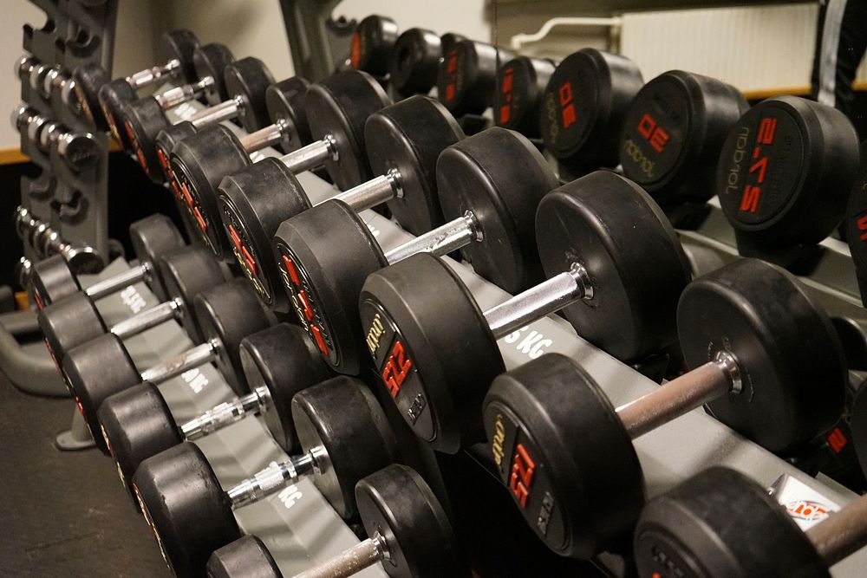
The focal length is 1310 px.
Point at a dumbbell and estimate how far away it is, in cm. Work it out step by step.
Location: (730, 376)
Opposite edges: (506, 485), (829, 321)
Size in the image = √((829 − 506)² + (485 − 321)²) = 362 px
True size ≈ 28.9 cm
Depth = focal length × true size / size in the image = 1310 × 28.9 / 362 = 104.6 cm
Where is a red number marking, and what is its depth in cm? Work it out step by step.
Location: (396, 369)
Opposite edges: (391, 396), (400, 342)
Size in the image = √((400 − 391)² + (396 − 342)²) = 55 px
True size ≈ 4.8 cm
Depth = focal length × true size / size in the image = 1310 × 4.8 / 55 = 114.3 cm
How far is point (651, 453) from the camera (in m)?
1.106
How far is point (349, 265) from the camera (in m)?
1.248
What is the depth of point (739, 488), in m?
0.923
